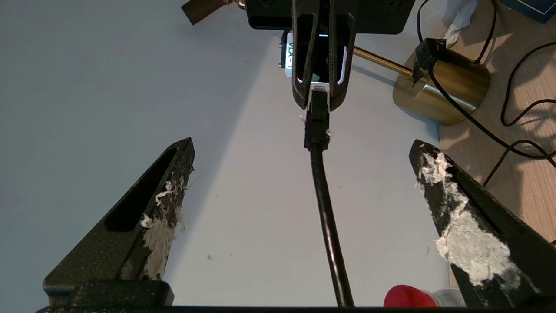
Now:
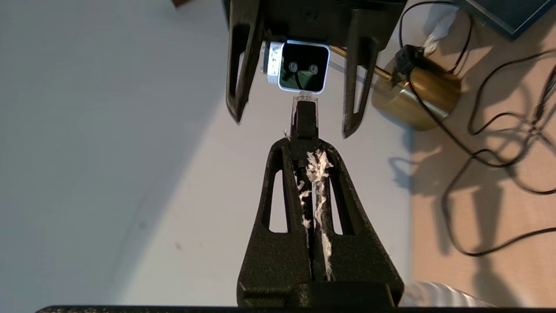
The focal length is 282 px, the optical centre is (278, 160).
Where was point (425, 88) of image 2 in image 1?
[450, 81]
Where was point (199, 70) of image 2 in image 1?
[219, 83]
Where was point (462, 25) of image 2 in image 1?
[485, 12]
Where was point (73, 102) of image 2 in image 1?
[104, 124]
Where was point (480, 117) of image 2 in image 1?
[513, 106]
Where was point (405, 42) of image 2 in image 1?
[424, 36]
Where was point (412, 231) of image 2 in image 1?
hidden
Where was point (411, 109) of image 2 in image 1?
[436, 105]
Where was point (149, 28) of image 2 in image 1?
[170, 48]
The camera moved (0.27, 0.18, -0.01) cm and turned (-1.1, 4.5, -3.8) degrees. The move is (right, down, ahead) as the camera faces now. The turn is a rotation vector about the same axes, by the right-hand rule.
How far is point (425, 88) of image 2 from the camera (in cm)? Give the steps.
Match in image 1: (450, 81)
Lens distortion: small
Without the rotation = (450, 81) rotated by (1.1, -4.5, 3.8) degrees = (426, 89)
Disparity in x = 426 - 425 = 1 px, too small to triangulate
Depth ≈ 44.2 cm
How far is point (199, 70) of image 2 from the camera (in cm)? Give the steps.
Match in image 1: (219, 83)
Lens distortion: small
Without the rotation = (219, 83) rotated by (1.1, -4.5, 3.8) degrees = (201, 71)
Disparity in x = 201 - 199 = 2 px, too small to triangulate
Depth ≈ 42.5 cm
